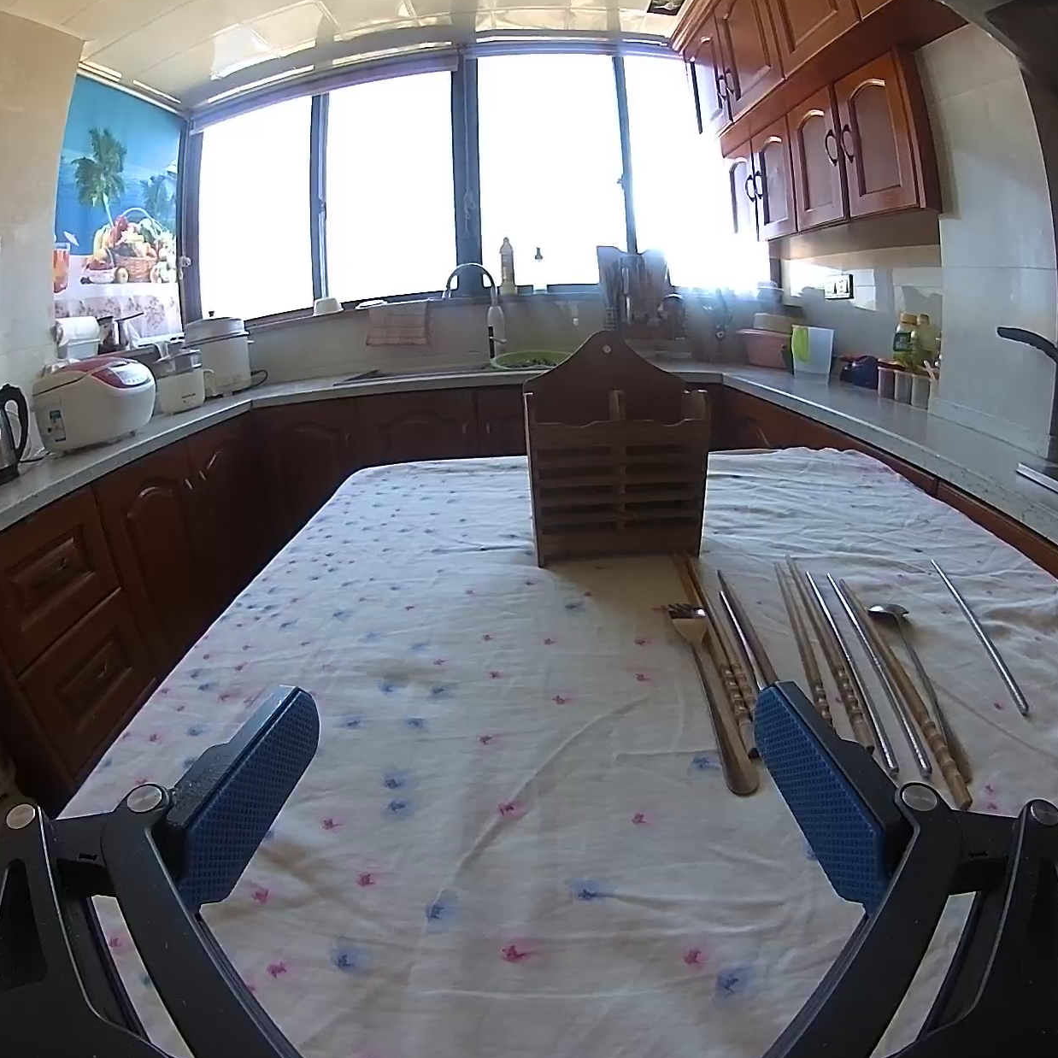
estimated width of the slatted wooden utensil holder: 14.5 cm
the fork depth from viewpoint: 34.2 cm
